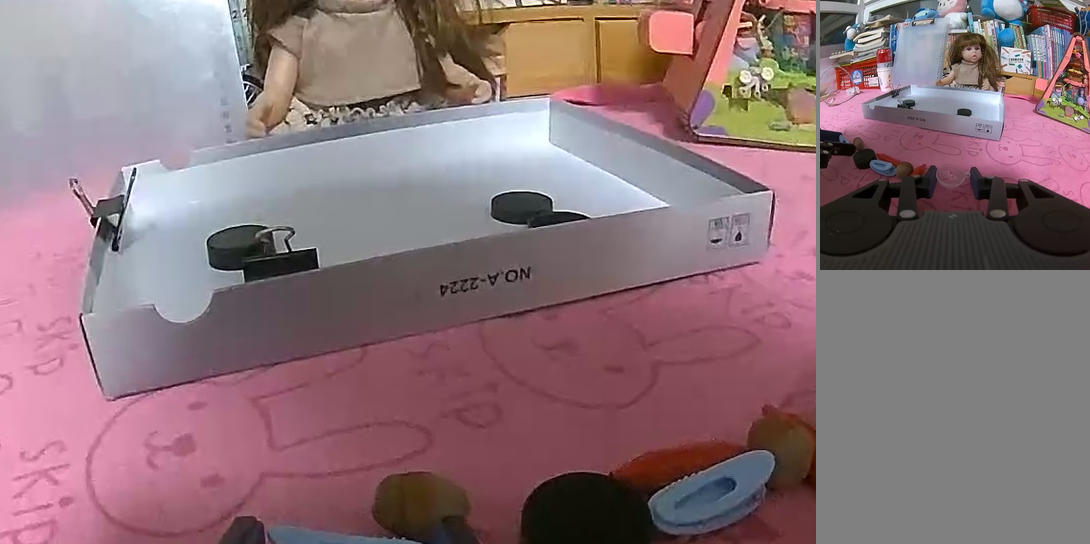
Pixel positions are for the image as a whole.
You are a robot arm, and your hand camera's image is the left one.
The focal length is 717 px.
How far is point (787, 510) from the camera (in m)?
0.172
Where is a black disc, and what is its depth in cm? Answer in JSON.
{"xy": [587, 525], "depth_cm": 16.7}
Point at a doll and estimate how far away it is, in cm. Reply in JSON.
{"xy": [357, 17], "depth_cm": 48.1}
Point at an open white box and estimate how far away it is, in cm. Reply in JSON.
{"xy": [453, 309], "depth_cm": 27.1}
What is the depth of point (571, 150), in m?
0.459
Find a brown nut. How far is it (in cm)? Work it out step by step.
Location: (420, 500)
Opposite edges: (374, 499), (470, 512)
Apparent size = sqrt((470 - 374)**2 + (512 - 499)**2) = 97 px
Actual size ~ 2.5 cm
Depth = focal length * actual size / apparent size = 717 * 2.5 / 97 = 18.5 cm
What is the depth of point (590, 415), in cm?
22.1
